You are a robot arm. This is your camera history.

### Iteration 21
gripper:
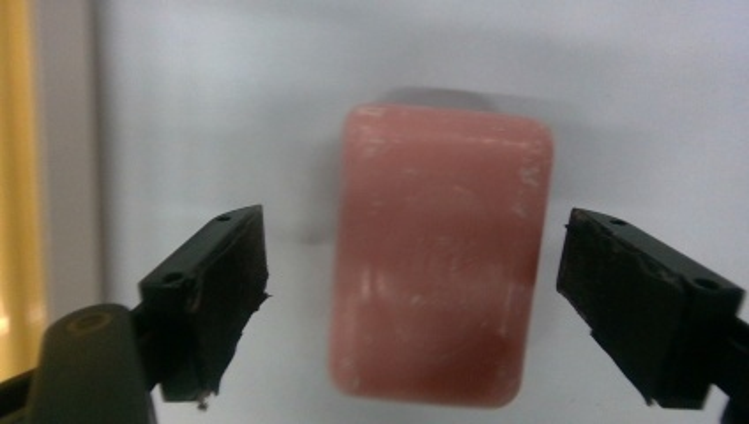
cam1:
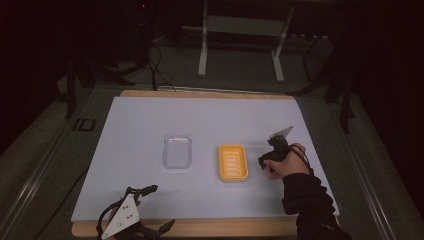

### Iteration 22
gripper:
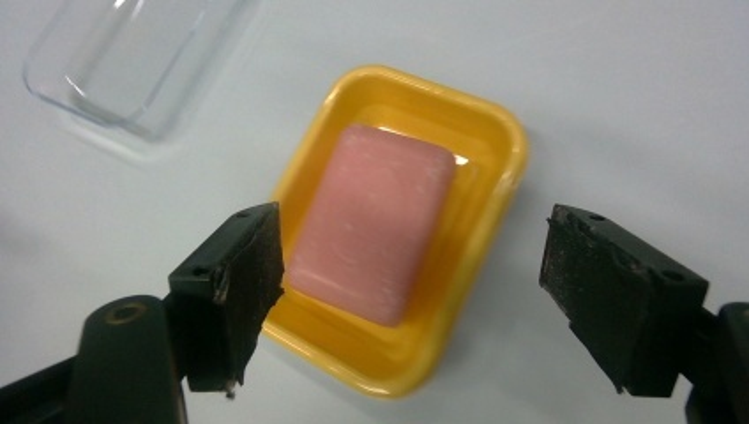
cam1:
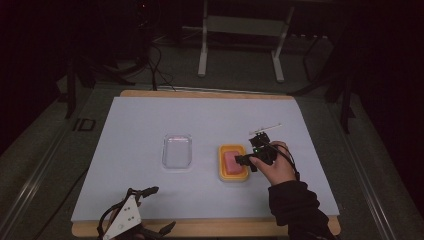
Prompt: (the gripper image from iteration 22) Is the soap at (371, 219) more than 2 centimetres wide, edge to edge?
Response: yes

